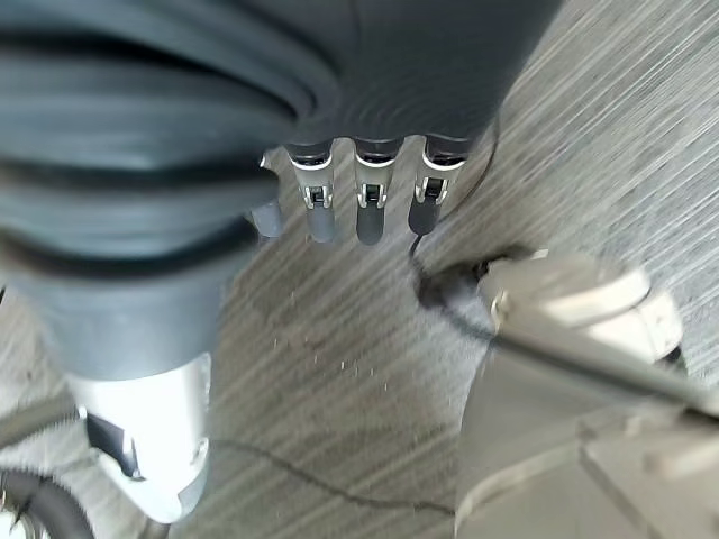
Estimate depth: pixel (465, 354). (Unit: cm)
60 centimeters
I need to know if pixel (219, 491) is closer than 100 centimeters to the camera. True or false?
True
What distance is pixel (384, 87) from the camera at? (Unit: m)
0.07 meters
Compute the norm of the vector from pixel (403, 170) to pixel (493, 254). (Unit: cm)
20 centimeters
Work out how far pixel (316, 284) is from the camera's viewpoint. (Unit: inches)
25 inches
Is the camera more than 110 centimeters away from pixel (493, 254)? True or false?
False
